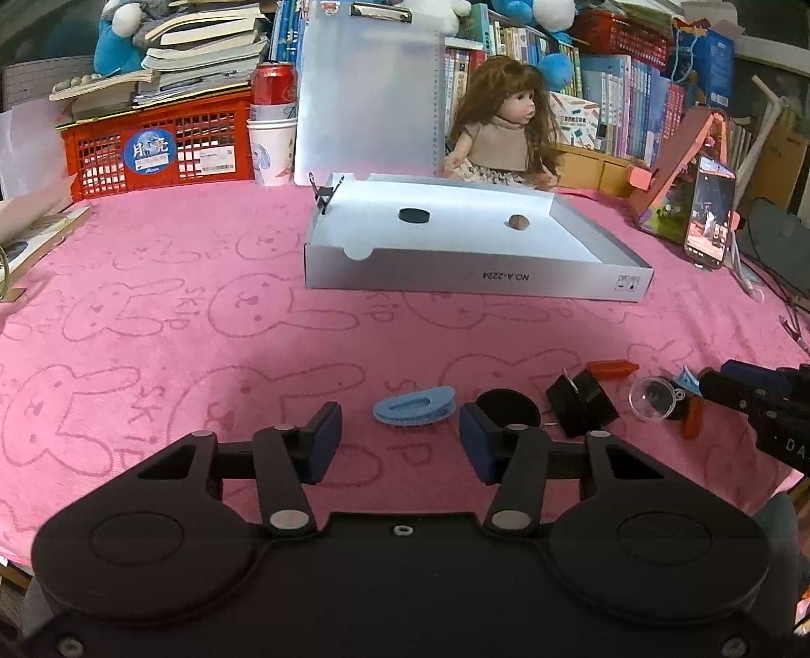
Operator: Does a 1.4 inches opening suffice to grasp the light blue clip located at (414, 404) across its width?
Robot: yes
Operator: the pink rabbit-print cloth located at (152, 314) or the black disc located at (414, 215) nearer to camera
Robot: The pink rabbit-print cloth is nearer.
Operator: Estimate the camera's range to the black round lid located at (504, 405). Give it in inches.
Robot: Roughly 7.2 inches from the viewpoint.
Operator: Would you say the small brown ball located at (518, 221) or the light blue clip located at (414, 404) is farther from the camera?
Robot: The small brown ball is further.
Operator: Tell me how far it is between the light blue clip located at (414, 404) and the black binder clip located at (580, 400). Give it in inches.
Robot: I'd say 3.4 inches.
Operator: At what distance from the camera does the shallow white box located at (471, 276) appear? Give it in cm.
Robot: Around 27.6 centimetres.
